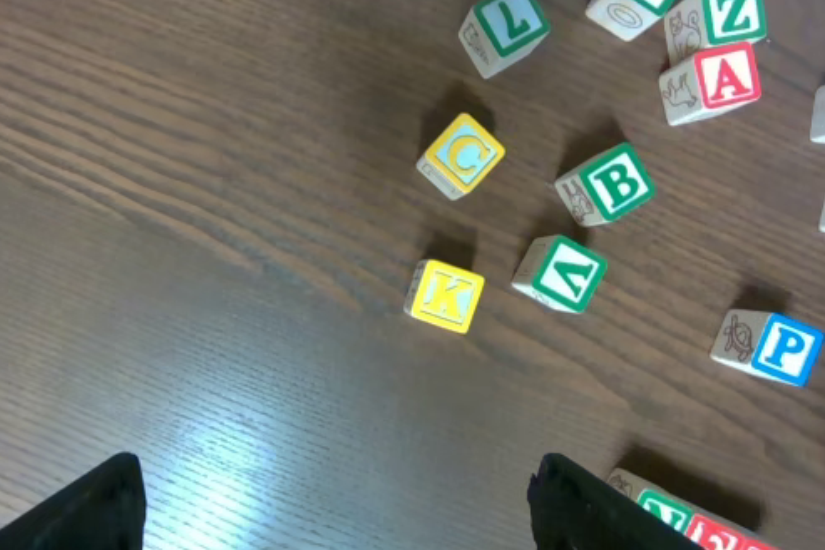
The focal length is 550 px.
[request] Which object is closer to the gripper's fingertips in 3D space, the wooden cube seen at (710, 84) or the block seen at (461, 157)?
[reply] The block.
[request] Do your fingertips sit left of the yellow-topped cube seen at (447, 286)?
[reply] Yep.
[request] Ignoring horizontal offset, is the wooden cube seen at (710, 84) down or up from the yellow-topped cube seen at (447, 286) in the frame?
[reply] Up.
